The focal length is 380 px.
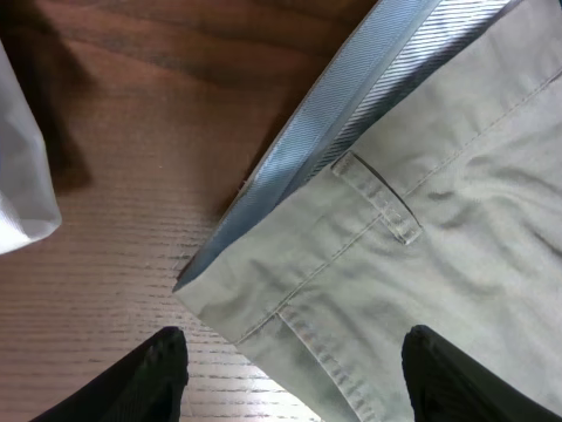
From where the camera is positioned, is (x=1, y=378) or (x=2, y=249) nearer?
(x=2, y=249)

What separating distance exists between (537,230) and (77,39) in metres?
0.222

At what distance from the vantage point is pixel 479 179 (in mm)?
171

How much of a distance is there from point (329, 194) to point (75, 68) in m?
0.118

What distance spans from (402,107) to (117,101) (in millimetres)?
121

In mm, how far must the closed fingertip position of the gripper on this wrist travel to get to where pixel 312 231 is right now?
79

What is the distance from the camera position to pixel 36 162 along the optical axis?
0.140 m

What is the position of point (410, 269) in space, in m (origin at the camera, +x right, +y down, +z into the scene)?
(0.061, 0.027, 0.175)

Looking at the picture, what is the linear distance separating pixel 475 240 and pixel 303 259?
0.082 meters

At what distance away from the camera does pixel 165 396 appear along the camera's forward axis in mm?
83

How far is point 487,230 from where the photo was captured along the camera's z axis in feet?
0.575

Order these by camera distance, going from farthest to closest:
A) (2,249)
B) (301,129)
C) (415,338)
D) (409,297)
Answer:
(409,297), (301,129), (2,249), (415,338)

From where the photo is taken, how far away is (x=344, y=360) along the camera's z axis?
18.0cm

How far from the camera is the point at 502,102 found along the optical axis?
0.166 m

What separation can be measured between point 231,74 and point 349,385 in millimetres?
154

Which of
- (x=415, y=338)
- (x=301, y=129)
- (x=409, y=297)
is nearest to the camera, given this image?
(x=415, y=338)

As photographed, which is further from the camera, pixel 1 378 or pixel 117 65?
pixel 1 378

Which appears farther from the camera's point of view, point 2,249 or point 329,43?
point 329,43

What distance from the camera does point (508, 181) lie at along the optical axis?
0.172 metres

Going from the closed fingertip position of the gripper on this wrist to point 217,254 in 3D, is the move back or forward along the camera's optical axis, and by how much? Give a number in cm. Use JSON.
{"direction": "forward", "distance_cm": 7.7}

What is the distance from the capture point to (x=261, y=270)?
170 millimetres

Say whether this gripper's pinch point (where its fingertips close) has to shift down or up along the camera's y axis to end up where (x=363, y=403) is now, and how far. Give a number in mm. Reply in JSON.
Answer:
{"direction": "down", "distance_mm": 61}

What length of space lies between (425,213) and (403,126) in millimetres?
41

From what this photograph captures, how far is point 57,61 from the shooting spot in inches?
6.21

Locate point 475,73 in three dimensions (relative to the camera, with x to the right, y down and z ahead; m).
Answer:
(0.086, -0.061, 0.164)

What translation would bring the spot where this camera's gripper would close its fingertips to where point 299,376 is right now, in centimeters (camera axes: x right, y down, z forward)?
(0.6, 4.6, 8.7)

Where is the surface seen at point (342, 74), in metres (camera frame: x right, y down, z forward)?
(0.025, -0.055, 0.152)
